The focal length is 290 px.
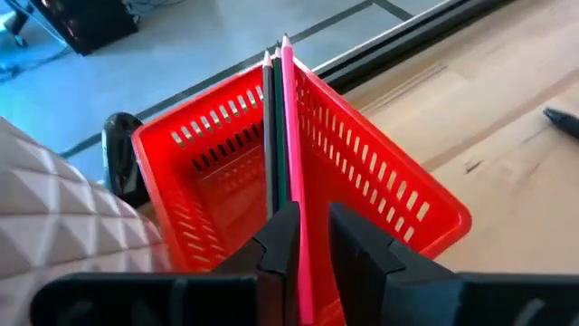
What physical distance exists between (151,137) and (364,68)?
0.183m

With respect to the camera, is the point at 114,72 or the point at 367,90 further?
the point at 114,72

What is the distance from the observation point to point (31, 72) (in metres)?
2.168

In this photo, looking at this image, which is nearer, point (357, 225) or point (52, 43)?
point (357, 225)

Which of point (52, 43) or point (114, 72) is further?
point (52, 43)

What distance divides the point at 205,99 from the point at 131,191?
8.3 centimetres

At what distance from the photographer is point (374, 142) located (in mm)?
166

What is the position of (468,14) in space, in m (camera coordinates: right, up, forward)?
(0.162, 0.137, 0.265)

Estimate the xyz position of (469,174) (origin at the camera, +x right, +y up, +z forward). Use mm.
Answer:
(114, -6, 187)

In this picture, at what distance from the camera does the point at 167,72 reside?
1831mm

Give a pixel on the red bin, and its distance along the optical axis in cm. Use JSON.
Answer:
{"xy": [331, 134], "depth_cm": 20.1}

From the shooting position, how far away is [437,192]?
0.458 feet

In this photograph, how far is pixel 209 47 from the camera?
1.902 meters

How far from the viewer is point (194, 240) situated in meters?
0.164

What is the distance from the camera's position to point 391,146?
0.159 metres

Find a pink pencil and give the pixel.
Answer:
[291,136]

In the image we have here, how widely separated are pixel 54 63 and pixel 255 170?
2.730m

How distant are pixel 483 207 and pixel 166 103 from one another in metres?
1.738

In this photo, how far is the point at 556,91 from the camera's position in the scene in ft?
0.684
